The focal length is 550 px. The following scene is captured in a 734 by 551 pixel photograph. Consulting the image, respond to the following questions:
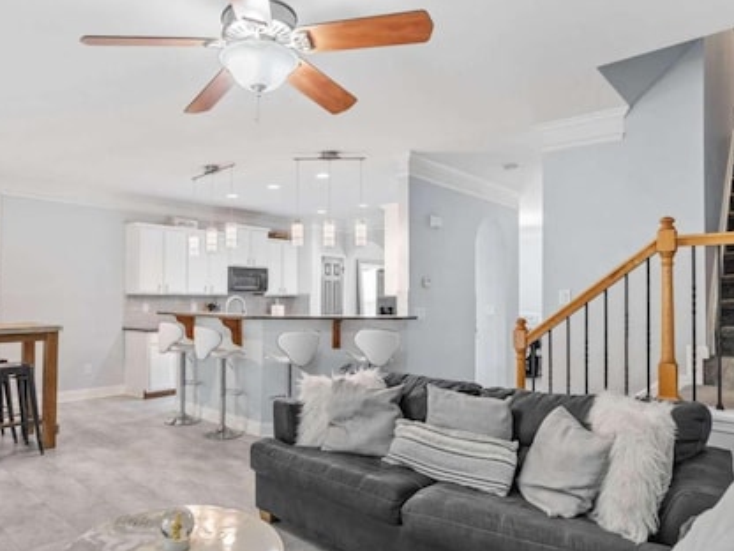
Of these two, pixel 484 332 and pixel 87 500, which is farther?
pixel 484 332

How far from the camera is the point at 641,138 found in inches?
166

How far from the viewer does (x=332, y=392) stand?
2871mm

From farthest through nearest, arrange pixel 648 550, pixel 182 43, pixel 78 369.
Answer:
pixel 78 369
pixel 182 43
pixel 648 550

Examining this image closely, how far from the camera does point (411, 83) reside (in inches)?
136

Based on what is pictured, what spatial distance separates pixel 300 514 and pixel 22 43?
9.14 ft

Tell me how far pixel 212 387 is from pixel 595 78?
401 centimetres

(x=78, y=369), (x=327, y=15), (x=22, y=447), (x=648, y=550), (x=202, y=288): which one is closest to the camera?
(x=648, y=550)

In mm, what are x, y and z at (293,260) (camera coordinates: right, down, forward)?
(-1183, -224, 8516)

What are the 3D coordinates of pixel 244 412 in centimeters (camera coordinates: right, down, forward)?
(-115, 127, 488)

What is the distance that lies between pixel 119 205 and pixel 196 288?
146 cm

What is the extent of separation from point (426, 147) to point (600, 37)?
6.93 ft

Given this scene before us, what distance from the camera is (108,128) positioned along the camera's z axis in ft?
13.3

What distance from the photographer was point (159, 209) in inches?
272

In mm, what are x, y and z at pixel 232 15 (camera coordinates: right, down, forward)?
(-531, -999, 2121)

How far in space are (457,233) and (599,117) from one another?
2.05m

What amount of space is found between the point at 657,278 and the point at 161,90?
3624 millimetres

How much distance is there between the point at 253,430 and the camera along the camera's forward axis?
188 inches

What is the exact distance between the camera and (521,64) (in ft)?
10.6

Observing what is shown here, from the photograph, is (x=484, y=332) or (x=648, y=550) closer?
(x=648, y=550)

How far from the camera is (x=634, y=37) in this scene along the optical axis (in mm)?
2976

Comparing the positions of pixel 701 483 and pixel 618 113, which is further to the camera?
pixel 618 113

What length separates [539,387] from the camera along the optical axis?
21.6ft
